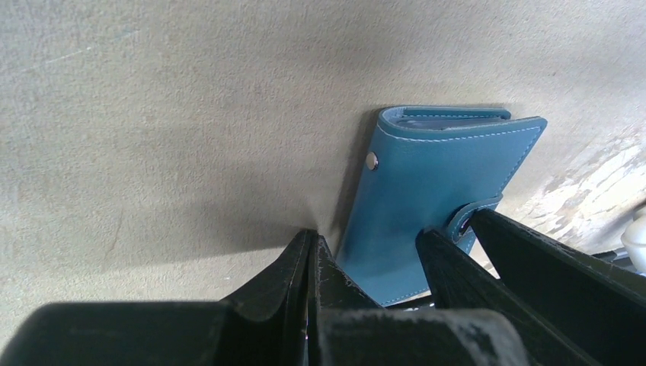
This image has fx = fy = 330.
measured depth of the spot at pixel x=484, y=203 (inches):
5.8
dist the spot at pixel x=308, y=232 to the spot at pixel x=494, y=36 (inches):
4.1
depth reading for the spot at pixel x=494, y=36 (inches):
4.6
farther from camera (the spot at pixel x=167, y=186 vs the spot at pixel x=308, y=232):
spot at pixel x=308, y=232
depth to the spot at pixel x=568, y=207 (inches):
9.4
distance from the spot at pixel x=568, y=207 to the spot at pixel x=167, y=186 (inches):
10.4
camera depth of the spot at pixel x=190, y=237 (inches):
4.9
